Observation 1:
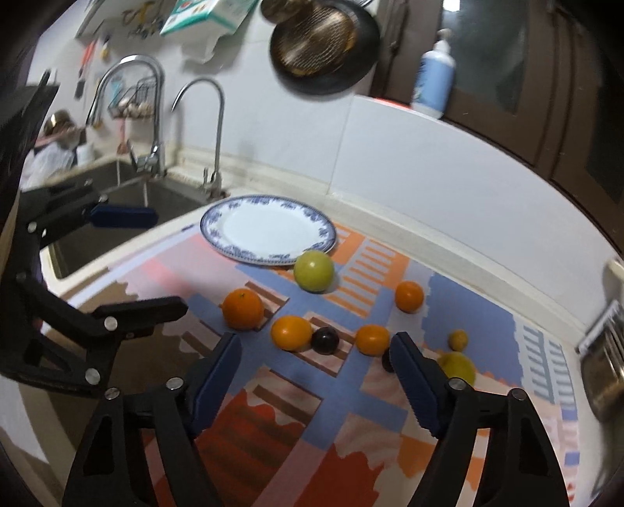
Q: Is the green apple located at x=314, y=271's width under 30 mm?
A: No
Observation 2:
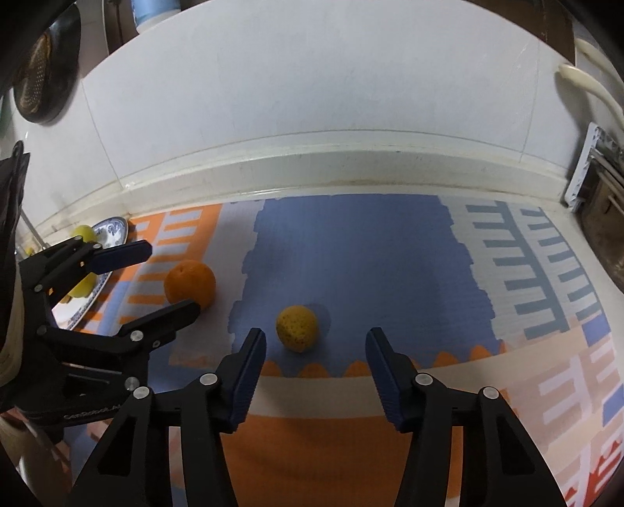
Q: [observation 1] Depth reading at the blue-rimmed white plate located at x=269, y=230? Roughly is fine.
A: Roughly 378 mm
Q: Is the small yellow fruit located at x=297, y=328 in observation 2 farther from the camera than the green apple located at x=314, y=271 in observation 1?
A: No
